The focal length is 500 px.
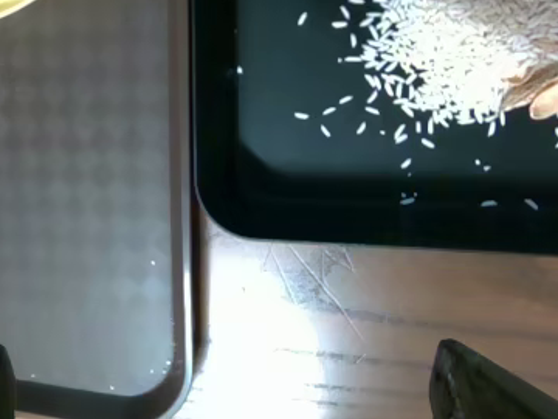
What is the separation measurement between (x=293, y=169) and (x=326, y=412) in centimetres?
13.0

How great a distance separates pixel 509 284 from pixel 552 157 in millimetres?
60

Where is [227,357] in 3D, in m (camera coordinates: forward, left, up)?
(0.273, 0.029, -0.080)

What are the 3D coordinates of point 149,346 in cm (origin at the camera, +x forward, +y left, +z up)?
(27.5, 7.3, -7.7)

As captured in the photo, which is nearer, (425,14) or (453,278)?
(425,14)

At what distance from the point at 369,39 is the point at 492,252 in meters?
0.103

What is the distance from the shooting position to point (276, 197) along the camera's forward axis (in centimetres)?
24.8

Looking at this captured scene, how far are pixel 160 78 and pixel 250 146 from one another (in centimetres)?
5.6

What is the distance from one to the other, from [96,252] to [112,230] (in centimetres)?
1.7

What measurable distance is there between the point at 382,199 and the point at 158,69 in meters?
0.124

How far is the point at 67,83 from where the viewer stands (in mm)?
249

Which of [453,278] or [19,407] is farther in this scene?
[19,407]

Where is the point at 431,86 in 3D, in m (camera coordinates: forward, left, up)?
(0.228, -0.065, 0.054)

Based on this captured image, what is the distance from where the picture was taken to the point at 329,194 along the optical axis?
0.805ft

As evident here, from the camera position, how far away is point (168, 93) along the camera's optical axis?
243 millimetres

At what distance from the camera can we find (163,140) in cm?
24.9

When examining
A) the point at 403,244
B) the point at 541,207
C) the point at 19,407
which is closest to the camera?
the point at 403,244

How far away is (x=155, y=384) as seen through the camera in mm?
279

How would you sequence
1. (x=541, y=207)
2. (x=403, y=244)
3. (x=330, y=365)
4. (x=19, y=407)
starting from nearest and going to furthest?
(x=403, y=244) → (x=541, y=207) → (x=330, y=365) → (x=19, y=407)

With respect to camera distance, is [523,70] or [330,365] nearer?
[523,70]

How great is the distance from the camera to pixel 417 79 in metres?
0.228

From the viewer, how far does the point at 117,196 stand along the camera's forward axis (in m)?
0.259

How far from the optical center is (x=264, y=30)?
23.2 centimetres
